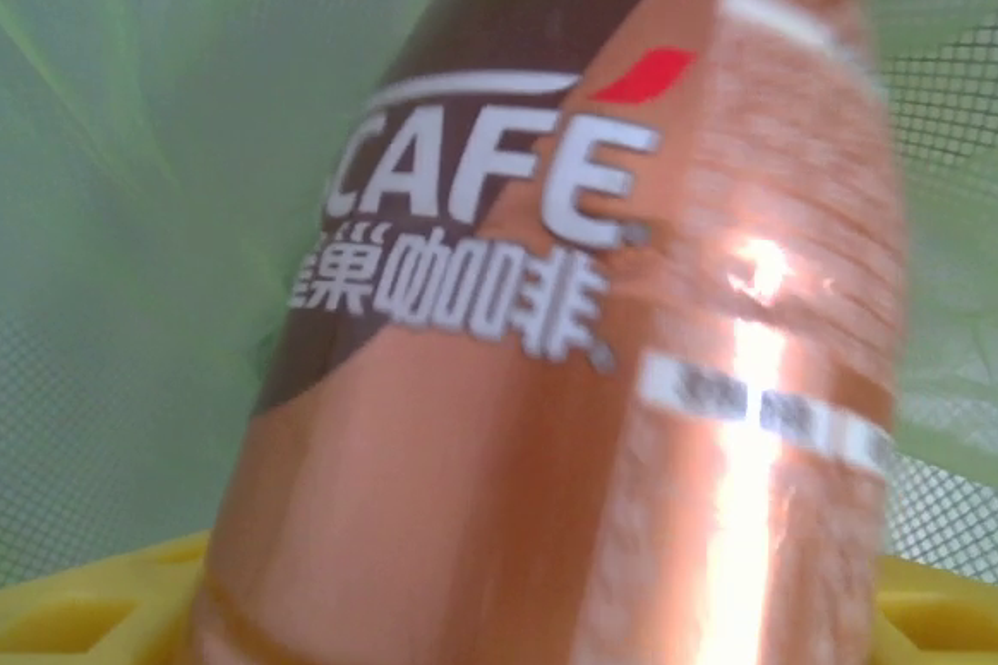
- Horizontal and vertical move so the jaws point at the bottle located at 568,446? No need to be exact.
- 0.00 m right and 0.04 m up
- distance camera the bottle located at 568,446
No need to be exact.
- 0.05 m
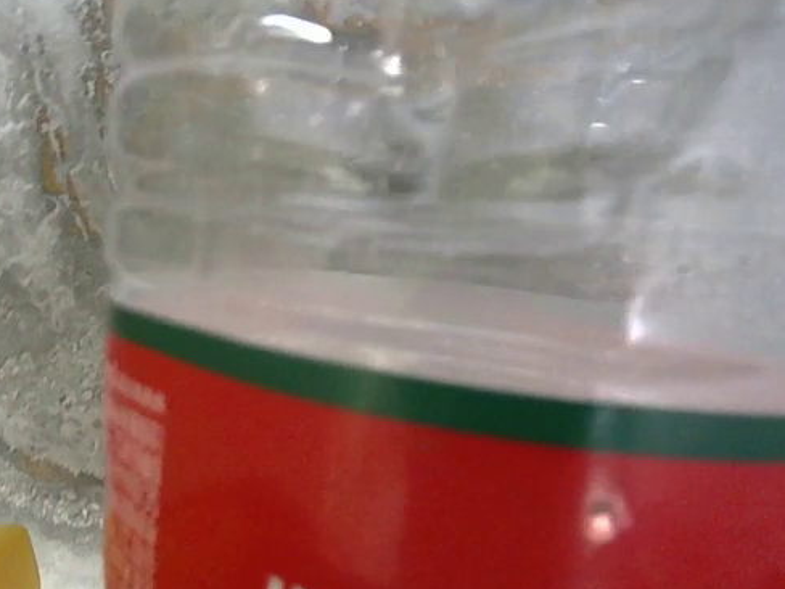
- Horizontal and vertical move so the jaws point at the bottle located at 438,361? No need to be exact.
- 0.02 m right and 0.03 m up
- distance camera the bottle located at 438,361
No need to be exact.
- 0.09 m
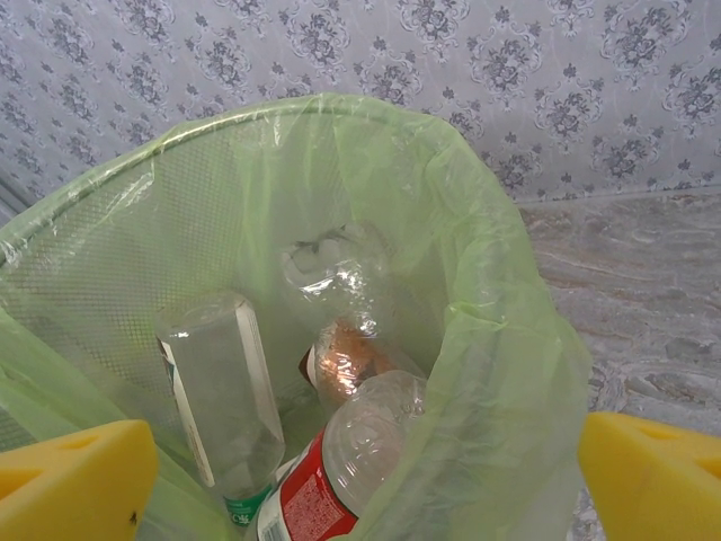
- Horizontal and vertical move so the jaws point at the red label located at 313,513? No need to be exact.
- 0.02 m left and 0.11 m down
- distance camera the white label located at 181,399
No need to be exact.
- 0.29 m
